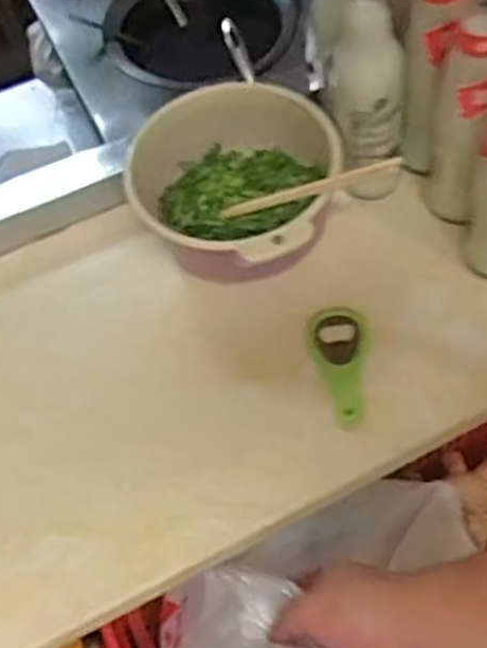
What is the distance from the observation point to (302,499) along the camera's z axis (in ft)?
1.789

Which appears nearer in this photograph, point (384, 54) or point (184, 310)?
point (384, 54)

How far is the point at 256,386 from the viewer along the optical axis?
596mm

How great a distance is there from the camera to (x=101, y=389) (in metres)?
0.621

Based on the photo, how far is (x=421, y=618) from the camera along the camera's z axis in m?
0.477

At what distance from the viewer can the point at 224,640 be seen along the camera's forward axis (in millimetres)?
580

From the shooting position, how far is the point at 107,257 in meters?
0.678

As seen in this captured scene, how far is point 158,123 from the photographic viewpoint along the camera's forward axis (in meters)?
0.662

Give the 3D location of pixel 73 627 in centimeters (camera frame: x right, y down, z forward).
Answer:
(-11.1, 20.3, 52.9)

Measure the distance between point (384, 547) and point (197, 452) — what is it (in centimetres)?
23.7

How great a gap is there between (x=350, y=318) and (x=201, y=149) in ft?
0.674

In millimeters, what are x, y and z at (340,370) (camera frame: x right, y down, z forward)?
(75, 36, 593)

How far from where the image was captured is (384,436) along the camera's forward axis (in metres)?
0.558

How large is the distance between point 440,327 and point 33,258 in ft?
1.129

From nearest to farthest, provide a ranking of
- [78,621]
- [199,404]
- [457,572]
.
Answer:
1. [457,572]
2. [78,621]
3. [199,404]

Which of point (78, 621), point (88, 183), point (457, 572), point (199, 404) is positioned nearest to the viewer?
point (457, 572)

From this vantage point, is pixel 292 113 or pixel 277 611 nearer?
pixel 277 611

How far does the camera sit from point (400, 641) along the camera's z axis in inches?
18.94

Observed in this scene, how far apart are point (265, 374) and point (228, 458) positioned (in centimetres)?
7.1

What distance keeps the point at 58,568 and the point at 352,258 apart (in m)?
0.322

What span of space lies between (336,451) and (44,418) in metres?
0.224

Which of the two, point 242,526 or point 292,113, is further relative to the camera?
point 292,113

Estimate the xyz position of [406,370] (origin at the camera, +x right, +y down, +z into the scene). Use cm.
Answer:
(12.5, 3.6, 58.6)
